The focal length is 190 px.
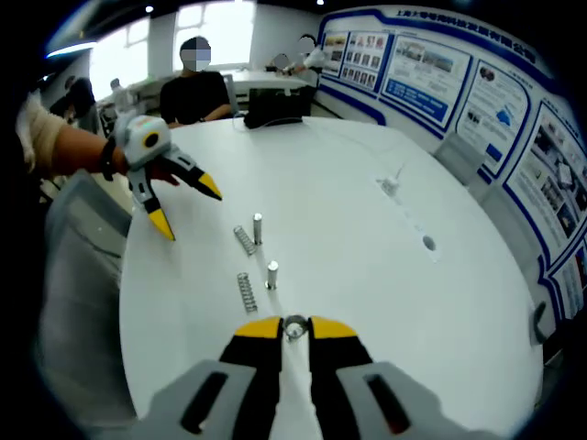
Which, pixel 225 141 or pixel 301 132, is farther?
pixel 301 132

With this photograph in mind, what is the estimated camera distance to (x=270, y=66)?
7.718 ft

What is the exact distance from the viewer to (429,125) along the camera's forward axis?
1597mm

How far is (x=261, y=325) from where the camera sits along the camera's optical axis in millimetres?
86

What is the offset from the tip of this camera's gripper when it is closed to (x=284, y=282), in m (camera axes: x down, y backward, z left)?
(0.017, -0.136, 0.021)

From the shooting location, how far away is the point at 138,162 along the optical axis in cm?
19.3

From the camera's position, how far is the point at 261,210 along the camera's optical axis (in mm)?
345

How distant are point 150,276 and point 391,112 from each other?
2.90 metres

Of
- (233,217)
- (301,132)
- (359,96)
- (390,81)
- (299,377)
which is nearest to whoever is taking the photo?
(299,377)

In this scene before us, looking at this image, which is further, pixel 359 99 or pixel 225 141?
pixel 359 99

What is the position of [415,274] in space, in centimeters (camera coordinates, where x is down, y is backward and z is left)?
(8.9, -29.8, -21.9)

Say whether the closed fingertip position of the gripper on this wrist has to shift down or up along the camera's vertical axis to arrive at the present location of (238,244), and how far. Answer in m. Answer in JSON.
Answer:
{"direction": "up", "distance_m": 0.033}

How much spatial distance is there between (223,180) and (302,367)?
0.38 m

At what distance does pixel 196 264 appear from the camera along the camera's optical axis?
0.26m

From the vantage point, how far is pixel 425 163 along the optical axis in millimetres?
674

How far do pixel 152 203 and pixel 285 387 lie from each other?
11.30 inches

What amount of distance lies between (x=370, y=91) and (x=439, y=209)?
2.81m

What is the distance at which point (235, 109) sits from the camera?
1.16 meters

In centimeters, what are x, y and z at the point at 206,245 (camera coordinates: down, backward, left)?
(3.0, -27.9, 14.2)

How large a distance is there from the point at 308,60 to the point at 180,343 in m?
2.60

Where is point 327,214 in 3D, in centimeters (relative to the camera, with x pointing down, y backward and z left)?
(-2.3, -36.2, -5.9)

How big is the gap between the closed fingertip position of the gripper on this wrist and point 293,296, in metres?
0.13

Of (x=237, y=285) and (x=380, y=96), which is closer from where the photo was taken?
(x=237, y=285)

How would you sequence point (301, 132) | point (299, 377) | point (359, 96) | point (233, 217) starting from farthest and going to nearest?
point (359, 96), point (301, 132), point (233, 217), point (299, 377)

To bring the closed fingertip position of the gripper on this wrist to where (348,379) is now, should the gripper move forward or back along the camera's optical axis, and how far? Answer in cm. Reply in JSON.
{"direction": "back", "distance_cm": 8.0}

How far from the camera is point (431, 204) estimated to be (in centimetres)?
46.1

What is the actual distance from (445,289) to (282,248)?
12.97 inches
